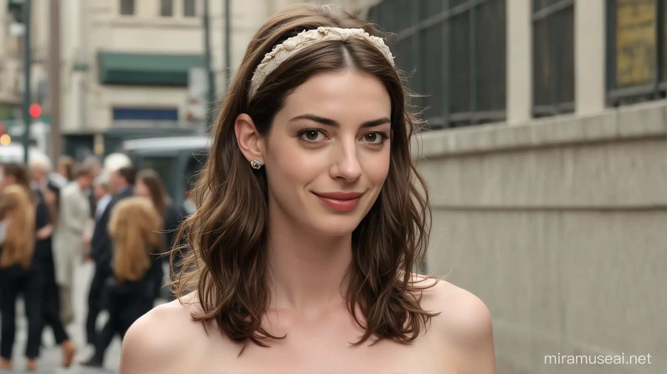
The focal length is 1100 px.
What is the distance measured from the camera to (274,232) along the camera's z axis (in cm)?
289

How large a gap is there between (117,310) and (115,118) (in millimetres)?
29060

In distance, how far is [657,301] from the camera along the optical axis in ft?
21.5

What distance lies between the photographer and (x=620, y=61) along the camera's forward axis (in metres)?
7.63

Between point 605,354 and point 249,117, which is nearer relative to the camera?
point 249,117

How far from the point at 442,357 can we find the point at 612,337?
480 cm

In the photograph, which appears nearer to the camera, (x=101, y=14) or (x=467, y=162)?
(x=467, y=162)

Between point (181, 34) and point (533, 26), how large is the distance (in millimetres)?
30742

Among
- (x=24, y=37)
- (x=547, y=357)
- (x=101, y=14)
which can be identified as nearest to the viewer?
(x=547, y=357)

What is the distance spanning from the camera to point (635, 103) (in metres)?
7.36

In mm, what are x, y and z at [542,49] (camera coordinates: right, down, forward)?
(1769, -1163, 9289)

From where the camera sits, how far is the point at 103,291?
10031 mm

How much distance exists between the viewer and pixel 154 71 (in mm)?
37906

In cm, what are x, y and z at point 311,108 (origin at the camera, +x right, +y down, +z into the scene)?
(-5, -19, 264)

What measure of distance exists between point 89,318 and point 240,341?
864 cm

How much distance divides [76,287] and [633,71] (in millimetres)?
12762

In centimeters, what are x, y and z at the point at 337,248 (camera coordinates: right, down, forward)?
(1, 16, 285)

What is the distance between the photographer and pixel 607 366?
726 centimetres

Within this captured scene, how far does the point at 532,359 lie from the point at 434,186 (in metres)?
3.21

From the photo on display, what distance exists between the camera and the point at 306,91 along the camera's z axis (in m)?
2.65

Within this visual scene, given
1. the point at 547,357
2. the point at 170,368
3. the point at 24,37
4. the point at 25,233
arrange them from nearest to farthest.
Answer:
the point at 170,368 < the point at 547,357 < the point at 25,233 < the point at 24,37

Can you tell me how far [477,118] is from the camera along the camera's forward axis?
10930 mm

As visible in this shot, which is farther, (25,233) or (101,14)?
(101,14)
